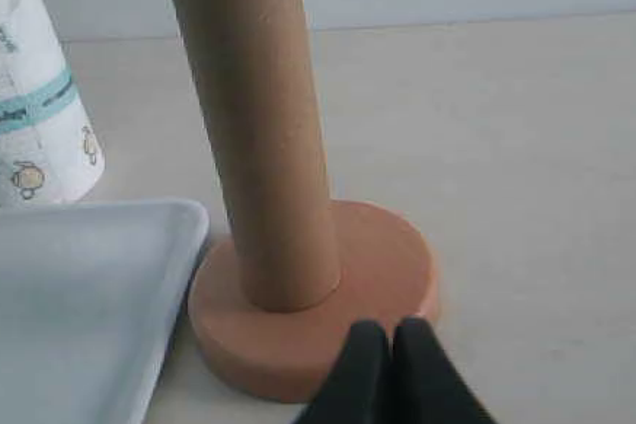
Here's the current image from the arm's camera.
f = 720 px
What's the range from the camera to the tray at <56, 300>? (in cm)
39.5
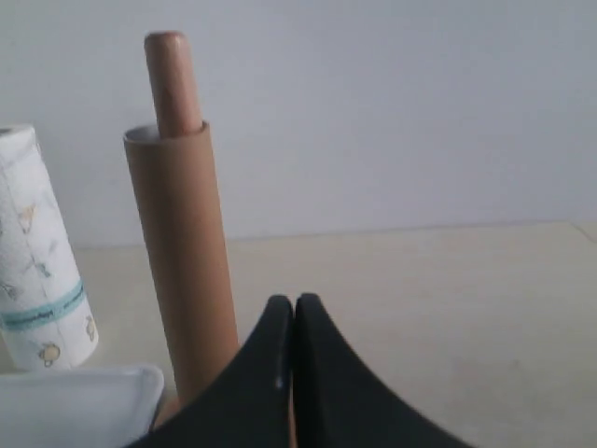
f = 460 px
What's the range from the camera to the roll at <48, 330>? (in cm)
45.3
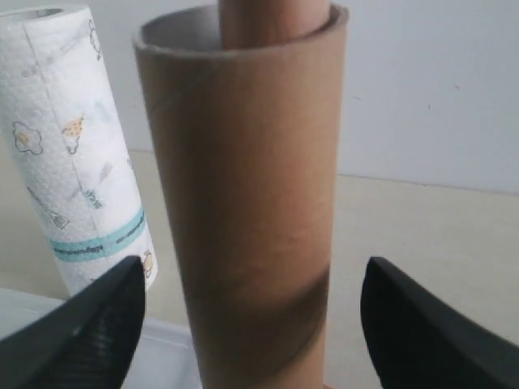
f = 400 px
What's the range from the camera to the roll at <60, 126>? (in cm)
27.9
